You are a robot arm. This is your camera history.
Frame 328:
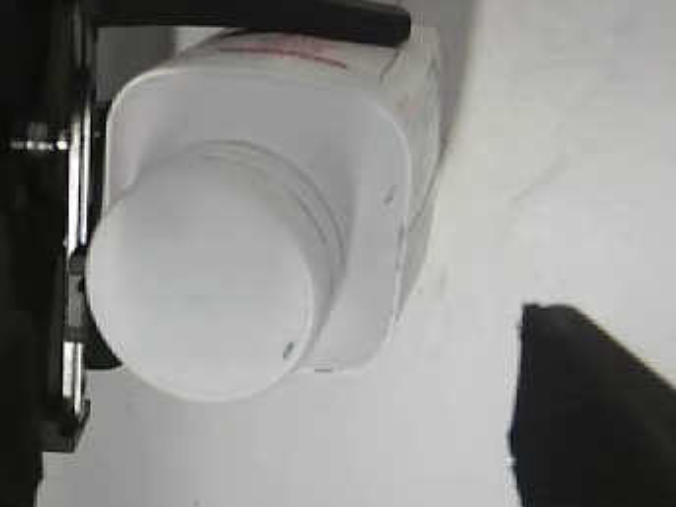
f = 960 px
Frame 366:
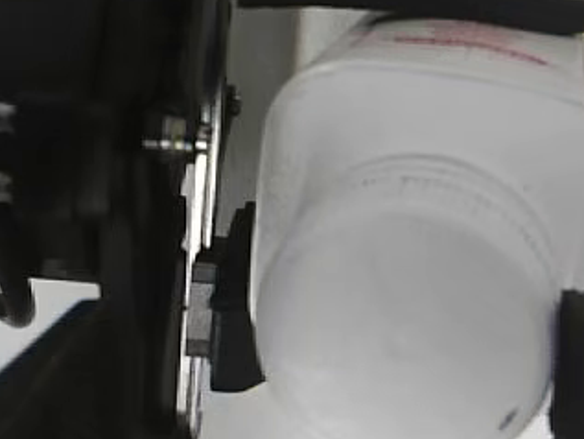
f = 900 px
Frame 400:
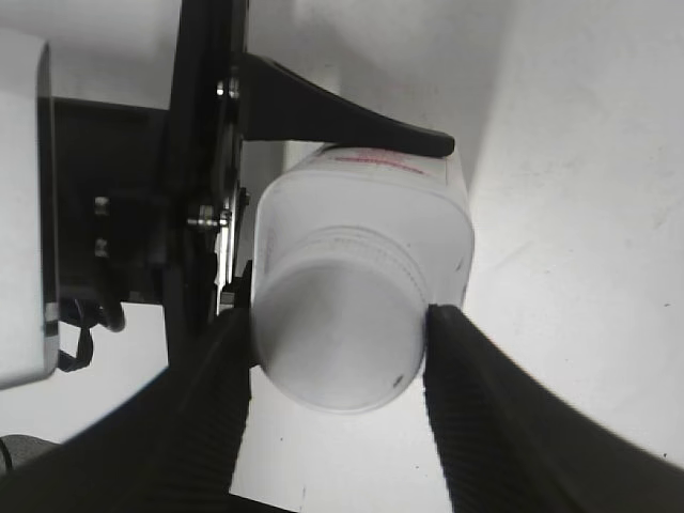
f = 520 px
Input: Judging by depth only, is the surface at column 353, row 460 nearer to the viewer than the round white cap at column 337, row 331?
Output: No.
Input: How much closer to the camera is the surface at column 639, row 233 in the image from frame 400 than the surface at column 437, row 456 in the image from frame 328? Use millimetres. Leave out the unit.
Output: 89
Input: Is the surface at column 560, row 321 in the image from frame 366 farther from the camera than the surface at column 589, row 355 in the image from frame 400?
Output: No.
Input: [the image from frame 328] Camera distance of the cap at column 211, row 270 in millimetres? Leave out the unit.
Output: 156
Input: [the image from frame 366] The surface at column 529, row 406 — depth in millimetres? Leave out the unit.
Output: 120
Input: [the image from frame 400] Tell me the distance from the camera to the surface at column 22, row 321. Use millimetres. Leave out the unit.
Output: 104
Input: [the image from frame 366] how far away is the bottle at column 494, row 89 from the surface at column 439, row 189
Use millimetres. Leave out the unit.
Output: 24
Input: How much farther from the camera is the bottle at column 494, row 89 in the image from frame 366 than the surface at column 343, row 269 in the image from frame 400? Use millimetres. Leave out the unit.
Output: 22
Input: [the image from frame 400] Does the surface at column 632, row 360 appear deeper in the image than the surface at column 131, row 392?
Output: No.
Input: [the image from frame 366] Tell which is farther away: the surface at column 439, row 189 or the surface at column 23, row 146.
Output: surface at column 23, row 146
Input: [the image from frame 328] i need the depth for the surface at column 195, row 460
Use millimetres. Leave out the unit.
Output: 320
